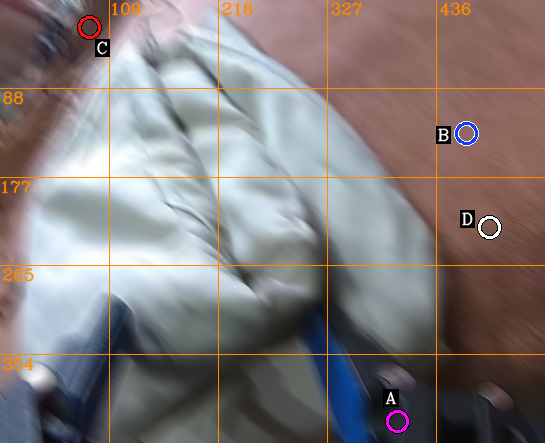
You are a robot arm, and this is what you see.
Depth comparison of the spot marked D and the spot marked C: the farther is the spot marked C.
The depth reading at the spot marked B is 12.2cm.
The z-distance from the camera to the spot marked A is 6.7cm.
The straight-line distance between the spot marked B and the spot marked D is 3.7cm.
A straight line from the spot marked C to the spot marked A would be 88.4cm long.
